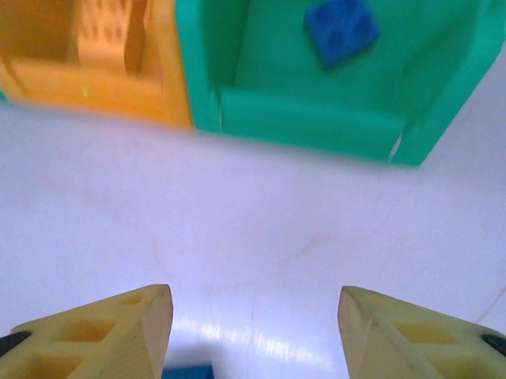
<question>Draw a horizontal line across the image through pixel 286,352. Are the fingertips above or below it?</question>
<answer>The fingertips appear above pixel 286,352 in the image.</answer>
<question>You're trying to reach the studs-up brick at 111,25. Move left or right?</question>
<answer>Easy: left.</answer>
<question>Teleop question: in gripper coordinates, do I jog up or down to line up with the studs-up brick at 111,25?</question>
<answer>The gripper should go up.</answer>
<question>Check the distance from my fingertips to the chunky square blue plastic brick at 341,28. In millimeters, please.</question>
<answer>Around 150 mm, I'd say.</answer>
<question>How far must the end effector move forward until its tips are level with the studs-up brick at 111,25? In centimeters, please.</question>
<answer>Approximately 14.1 cm.</answer>
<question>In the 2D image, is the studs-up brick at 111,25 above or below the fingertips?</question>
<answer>The studs-up brick at 111,25 appears above the fingertips in the 2D image.</answer>
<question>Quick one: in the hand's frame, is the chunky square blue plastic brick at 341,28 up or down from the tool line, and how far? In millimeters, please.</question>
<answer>You'd move 75 mm up.</answer>
